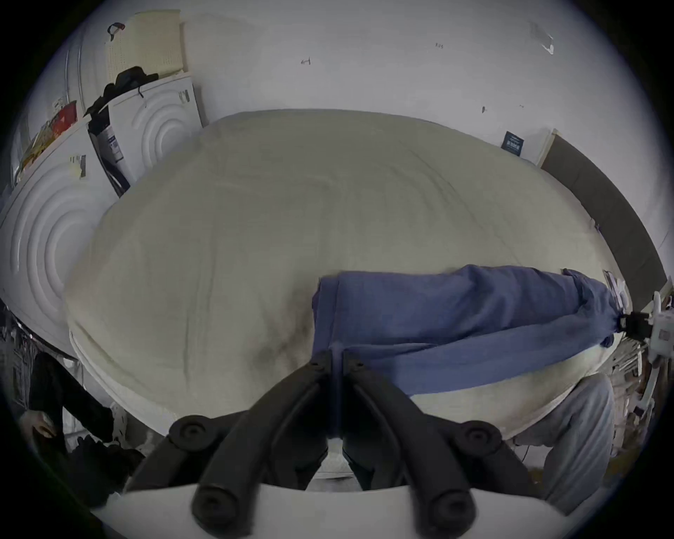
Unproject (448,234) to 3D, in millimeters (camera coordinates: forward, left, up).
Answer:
(246, -153, 49)

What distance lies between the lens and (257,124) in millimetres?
557

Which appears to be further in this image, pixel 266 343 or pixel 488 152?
pixel 488 152

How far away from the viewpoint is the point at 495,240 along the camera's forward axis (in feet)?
0.82

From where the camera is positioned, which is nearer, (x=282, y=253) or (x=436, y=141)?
(x=282, y=253)

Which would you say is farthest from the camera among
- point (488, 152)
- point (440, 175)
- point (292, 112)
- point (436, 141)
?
point (292, 112)

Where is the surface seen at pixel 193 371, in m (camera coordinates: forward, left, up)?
(0.136, 0.131, -0.092)

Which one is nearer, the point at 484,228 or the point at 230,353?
the point at 230,353

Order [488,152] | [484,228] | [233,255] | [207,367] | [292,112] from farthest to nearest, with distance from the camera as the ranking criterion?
[292,112] → [488,152] → [484,228] → [233,255] → [207,367]

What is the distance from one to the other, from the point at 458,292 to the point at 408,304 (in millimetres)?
62

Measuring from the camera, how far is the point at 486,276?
183 mm

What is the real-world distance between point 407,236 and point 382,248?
4.2 centimetres

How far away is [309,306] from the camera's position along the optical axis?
18.1cm

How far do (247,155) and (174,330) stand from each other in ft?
1.27

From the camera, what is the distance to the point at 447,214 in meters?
0.27

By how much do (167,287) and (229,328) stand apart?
0.354 feet

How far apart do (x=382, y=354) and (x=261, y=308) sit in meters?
0.12

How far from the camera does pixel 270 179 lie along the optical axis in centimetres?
30.3

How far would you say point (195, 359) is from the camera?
142mm

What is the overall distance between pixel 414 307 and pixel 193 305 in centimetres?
22.1

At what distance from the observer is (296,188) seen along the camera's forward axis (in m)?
0.29

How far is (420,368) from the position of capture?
0.445 feet

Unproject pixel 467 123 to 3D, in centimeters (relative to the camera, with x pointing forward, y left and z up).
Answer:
(76.6, -73.9, 83.7)
